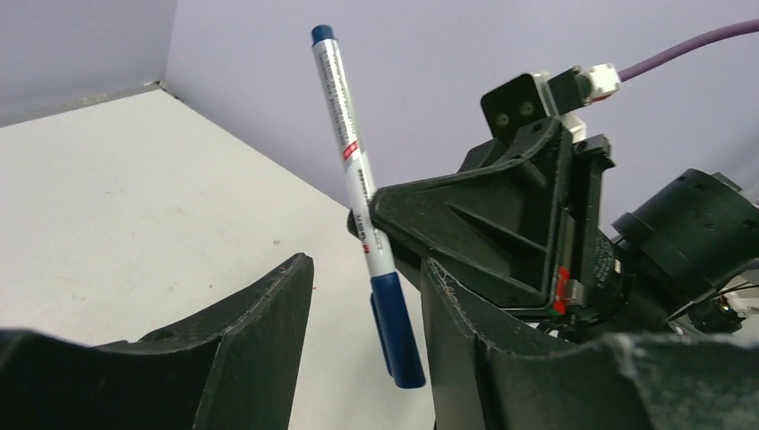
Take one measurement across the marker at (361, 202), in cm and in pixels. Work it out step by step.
True size ≈ 13.5 cm
Edges: (316, 27), (409, 387)
Size in the image = sqrt((409 - 316)^2 + (387 - 27)^2) = 372 px
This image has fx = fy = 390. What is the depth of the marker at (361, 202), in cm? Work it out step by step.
Depth = focal length * true size / size in the image = 390 * 13.5 / 372 = 14.2 cm
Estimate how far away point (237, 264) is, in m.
0.536
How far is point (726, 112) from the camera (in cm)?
54.4
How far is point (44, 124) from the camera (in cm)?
55.9
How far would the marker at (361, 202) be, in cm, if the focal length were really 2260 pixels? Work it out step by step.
Depth = focal length * true size / size in the image = 2260 * 13.5 / 372 = 82.0 cm
